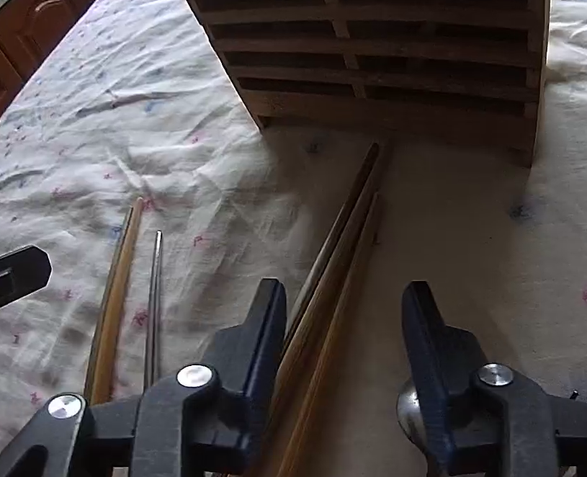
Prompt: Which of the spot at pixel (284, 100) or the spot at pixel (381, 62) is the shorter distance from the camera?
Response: the spot at pixel (381, 62)

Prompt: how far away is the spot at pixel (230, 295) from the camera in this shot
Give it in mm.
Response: 178 mm

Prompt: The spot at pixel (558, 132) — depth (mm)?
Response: 163 mm

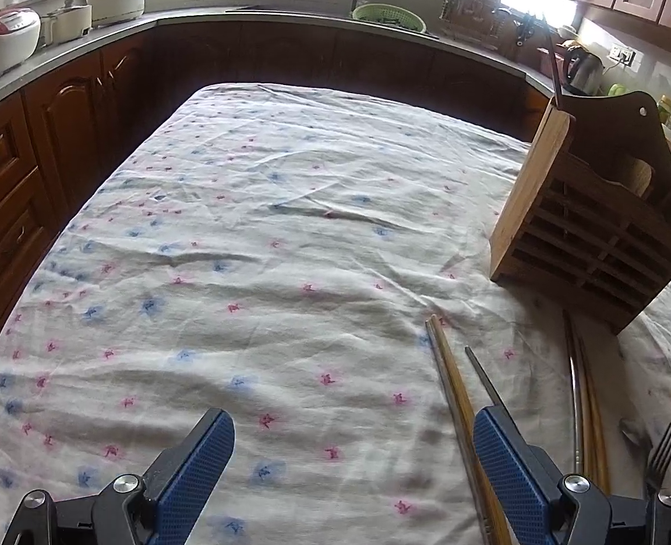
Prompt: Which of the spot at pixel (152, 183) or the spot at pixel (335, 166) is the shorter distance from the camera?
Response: the spot at pixel (152, 183)

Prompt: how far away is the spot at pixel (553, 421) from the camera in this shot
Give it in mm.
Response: 177 mm

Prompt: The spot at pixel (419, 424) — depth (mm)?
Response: 169 mm

